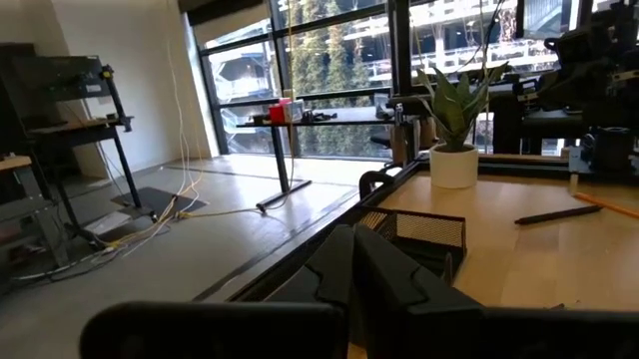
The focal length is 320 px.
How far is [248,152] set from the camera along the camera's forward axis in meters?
4.606

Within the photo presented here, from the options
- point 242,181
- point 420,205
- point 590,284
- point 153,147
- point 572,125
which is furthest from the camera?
point 153,147

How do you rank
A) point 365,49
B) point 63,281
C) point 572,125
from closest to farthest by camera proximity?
point 572,125, point 63,281, point 365,49

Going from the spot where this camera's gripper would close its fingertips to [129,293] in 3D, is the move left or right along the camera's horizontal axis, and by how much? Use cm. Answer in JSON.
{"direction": "left", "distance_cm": 116.6}

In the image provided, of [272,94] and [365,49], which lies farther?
[272,94]

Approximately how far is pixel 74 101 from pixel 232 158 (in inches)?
94.39

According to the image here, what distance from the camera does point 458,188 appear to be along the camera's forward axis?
2.156ft

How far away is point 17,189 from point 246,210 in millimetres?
1584

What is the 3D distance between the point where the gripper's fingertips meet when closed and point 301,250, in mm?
375

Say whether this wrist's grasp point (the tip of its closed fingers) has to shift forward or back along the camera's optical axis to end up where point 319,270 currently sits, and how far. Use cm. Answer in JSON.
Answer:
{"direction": "back", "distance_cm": 3.9}

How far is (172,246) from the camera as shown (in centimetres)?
243.0

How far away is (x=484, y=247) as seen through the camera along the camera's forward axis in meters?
0.446

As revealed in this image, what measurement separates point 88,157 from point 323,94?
116.96 inches

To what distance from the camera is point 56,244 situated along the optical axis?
235.5 centimetres

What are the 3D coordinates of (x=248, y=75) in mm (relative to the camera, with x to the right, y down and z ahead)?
(-967, -1401, 4194)

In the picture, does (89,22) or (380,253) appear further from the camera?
(89,22)

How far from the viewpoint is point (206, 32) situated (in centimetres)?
423.5

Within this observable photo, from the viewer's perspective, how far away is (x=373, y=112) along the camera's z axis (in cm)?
232.7

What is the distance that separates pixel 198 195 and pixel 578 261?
348.5 centimetres

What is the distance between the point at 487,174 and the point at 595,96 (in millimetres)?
280

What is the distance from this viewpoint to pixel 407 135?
2331 millimetres

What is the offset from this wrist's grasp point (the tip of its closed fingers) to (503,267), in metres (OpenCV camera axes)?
(0.215, 0.087, 0.290)

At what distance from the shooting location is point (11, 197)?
217.2 cm

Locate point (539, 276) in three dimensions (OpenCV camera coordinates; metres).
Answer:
(0.254, 0.110, 0.375)

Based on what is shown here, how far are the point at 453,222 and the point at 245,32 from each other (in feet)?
13.832

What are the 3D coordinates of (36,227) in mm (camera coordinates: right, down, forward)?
(-2064, 325, 2308)

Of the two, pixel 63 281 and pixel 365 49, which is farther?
pixel 365 49
